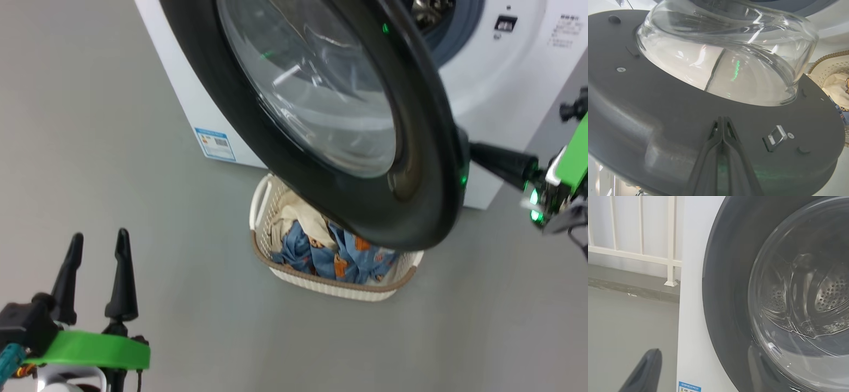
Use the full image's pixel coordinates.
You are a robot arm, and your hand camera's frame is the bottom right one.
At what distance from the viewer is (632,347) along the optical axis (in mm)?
891

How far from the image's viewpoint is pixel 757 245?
1.379 feet

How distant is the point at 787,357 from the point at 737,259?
0.253 meters

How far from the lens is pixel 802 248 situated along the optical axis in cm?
43.0

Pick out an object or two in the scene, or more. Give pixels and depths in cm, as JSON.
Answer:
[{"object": "door", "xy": [729, 247], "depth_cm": 40.3}, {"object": "white railing", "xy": [612, 225], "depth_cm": 125.6}]

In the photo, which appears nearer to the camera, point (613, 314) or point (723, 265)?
point (723, 265)

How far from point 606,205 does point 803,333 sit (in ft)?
4.067

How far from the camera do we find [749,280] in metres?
0.450

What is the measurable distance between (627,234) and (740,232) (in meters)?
1.072

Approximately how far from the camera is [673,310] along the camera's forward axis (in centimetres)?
123.7

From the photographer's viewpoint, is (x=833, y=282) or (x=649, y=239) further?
(x=649, y=239)

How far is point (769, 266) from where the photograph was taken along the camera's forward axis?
1.470ft

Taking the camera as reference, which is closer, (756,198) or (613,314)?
(756,198)

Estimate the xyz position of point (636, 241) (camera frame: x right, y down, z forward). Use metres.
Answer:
(-0.475, -0.300, 1.288)

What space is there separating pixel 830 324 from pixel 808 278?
0.371 ft

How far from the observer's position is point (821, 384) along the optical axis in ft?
1.642

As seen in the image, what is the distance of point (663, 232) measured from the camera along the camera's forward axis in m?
1.235

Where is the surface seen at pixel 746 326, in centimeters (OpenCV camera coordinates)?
(5.7, 6.8, 46.4)
